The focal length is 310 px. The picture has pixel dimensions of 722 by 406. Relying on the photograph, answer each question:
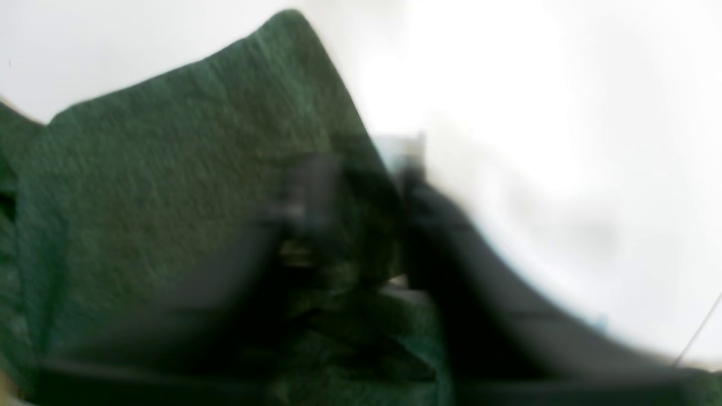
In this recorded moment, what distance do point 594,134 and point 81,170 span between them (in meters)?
0.190

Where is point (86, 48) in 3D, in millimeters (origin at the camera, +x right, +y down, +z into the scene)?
(-117, -65, 129)

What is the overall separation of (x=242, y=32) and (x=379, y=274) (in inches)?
3.99

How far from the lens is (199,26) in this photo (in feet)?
0.386

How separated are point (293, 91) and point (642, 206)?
0.128 meters

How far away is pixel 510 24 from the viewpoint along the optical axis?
0.330 ft

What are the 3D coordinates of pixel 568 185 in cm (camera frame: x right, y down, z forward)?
(7.4, -0.6, 10.9)

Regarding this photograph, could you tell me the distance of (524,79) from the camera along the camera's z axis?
10.4 centimetres

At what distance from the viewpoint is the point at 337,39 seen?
11.1 centimetres

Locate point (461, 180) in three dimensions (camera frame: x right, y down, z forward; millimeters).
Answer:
(37, -9, 116)

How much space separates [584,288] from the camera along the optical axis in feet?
0.385

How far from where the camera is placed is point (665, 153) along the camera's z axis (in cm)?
10.1

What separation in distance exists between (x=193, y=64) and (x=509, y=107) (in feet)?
0.379

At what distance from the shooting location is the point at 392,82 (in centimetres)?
11.1

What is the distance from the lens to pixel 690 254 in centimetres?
10.8

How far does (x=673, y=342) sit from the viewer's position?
116 mm

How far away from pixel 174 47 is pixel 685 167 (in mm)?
188

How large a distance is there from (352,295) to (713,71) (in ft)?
0.448
